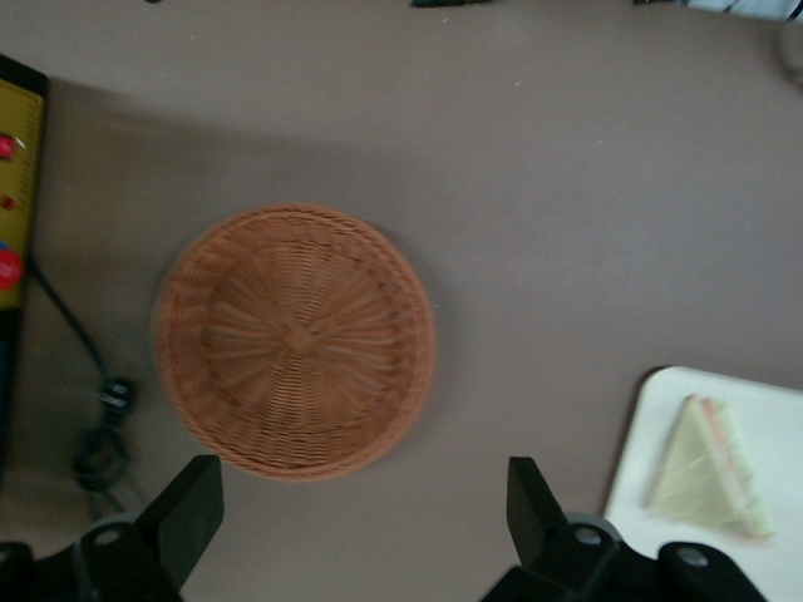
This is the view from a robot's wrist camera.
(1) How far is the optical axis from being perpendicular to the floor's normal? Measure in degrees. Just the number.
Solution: 84
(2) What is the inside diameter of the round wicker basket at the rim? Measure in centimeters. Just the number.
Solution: 27.6
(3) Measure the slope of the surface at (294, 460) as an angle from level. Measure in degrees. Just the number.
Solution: 53
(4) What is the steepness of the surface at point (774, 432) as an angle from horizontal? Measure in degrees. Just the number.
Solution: 1
